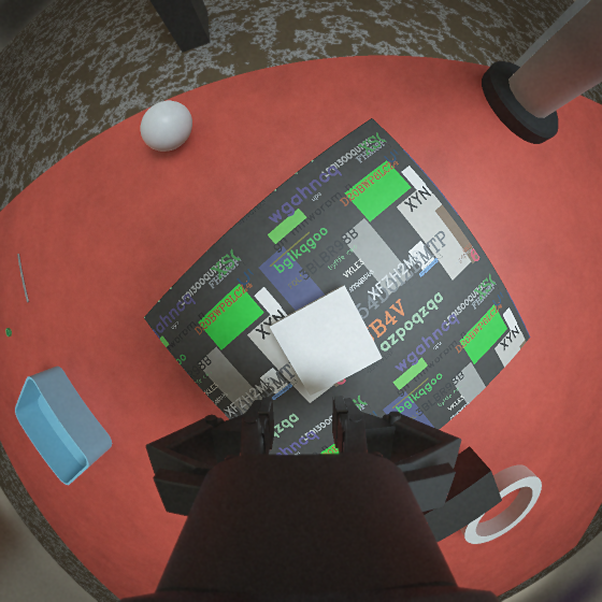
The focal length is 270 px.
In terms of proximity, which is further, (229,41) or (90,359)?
(229,41)

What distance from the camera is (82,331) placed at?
0.632 ft

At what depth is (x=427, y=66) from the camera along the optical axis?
162 millimetres

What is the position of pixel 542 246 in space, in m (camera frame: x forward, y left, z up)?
(0.171, -0.211, 0.048)

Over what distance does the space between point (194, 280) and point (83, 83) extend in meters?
2.072

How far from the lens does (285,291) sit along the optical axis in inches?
6.29

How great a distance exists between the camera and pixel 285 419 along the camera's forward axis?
6.56 inches

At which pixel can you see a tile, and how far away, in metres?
(326, 341), 0.152 metres

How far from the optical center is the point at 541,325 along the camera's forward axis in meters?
0.177

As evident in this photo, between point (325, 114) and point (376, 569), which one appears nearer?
point (376, 569)

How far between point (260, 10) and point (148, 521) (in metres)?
1.985

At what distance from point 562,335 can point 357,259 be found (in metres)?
0.227

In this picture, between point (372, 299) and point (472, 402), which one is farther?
point (472, 402)

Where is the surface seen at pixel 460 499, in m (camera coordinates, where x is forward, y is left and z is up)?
(0.150, -0.126, -0.156)

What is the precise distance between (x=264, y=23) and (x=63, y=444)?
5.806 feet

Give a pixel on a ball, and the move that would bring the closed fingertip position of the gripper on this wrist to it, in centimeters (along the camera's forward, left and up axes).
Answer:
[166,126], offset (2.7, 9.1, 16.8)

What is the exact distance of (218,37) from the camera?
915 millimetres

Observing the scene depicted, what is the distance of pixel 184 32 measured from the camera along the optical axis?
78.8 centimetres

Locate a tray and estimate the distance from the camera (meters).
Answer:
(70, 419), 0.171 meters

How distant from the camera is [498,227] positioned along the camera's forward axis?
0.172 m

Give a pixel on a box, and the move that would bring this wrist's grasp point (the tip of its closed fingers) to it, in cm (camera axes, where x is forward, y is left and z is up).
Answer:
(387, 272), offset (4.1, -5.0, 6.8)
